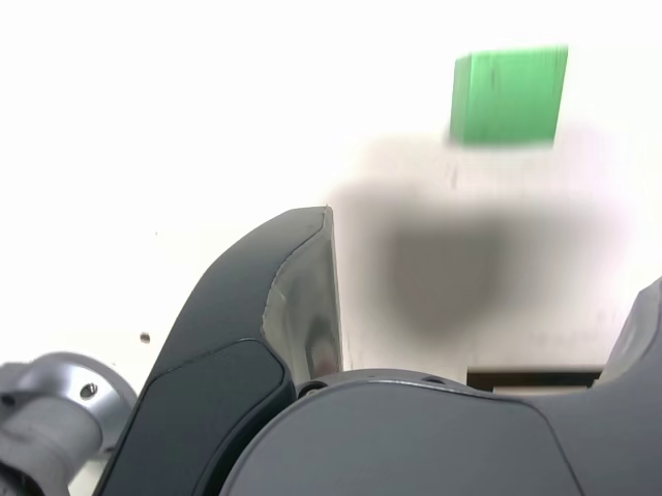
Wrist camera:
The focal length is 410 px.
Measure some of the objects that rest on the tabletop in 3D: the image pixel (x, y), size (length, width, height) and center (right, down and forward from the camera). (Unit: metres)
- green block: [505, 97], [0.042, 0.039, 0.040], [0.080, -0.073, 0.193] m

